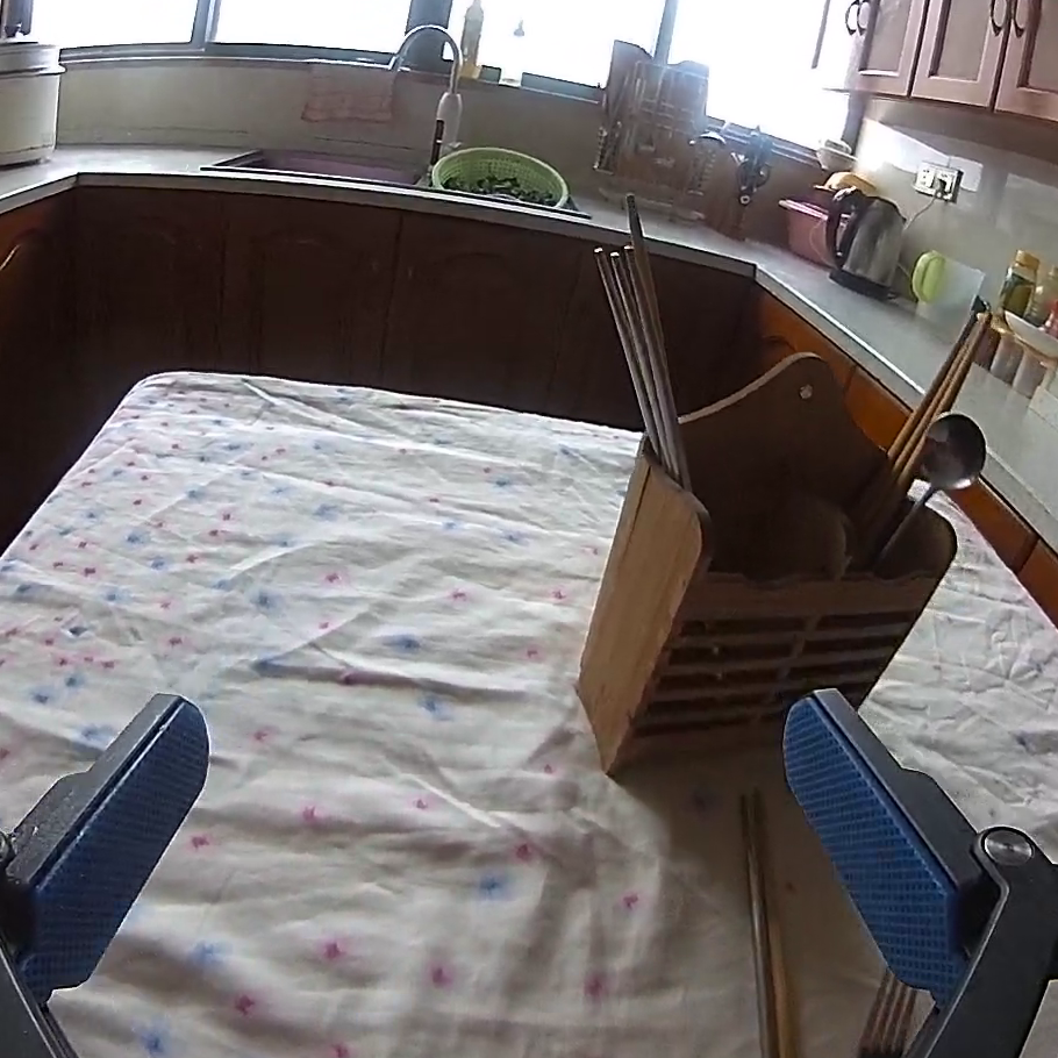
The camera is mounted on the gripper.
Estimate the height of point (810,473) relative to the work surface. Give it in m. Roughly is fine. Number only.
0.13

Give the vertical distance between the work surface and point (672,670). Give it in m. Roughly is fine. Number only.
0.07

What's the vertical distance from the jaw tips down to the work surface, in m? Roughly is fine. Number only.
0.16

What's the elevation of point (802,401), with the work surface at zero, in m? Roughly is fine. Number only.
0.16

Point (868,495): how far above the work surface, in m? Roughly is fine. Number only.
0.12

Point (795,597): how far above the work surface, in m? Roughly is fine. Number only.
0.10

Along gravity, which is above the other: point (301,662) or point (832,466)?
point (832,466)

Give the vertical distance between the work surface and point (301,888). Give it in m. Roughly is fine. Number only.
0.00

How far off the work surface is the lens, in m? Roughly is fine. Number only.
0.26

